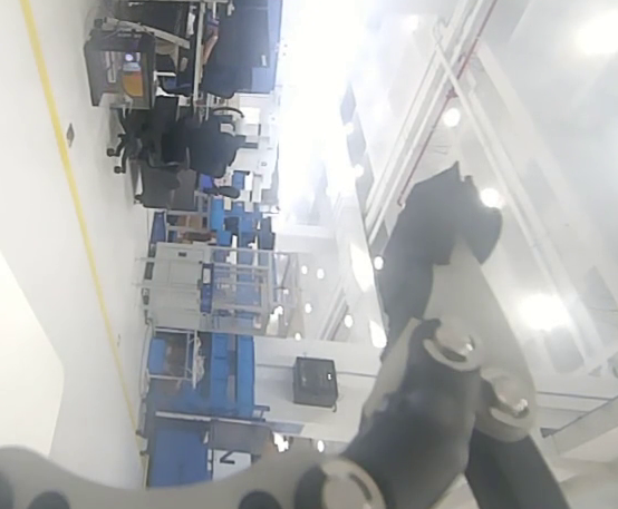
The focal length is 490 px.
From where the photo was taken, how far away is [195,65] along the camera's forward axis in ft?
11.263

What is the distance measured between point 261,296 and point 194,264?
0.924 metres

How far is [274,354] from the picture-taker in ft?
21.667

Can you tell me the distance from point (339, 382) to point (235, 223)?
88.88 inches

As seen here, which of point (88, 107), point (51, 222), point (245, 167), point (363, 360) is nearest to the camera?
point (51, 222)

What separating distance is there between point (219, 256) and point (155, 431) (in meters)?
2.099

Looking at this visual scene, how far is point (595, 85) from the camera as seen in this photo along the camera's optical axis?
17.569ft

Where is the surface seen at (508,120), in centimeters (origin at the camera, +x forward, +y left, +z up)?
(630.9, -212.3, 159.1)

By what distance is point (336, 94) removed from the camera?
6759 millimetres

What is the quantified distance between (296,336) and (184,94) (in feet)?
13.696

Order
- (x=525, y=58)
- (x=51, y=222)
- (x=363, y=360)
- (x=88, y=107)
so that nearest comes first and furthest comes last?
(x=51, y=222) < (x=88, y=107) < (x=525, y=58) < (x=363, y=360)

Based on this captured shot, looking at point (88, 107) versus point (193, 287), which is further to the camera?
point (193, 287)

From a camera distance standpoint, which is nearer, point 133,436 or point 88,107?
point 88,107

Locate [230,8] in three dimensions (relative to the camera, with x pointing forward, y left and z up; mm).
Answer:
(3345, 551, 1783)

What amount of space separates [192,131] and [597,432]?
4.150 metres

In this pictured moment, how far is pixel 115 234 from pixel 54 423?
11.386 ft

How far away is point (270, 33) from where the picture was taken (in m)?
3.559

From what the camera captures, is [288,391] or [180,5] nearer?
[180,5]

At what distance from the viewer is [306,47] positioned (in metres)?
6.183

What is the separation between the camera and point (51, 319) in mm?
2698

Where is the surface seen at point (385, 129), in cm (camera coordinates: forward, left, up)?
(742.4, -99.2, 182.2)

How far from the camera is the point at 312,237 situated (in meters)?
7.193

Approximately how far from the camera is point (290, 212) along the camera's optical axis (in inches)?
284.06
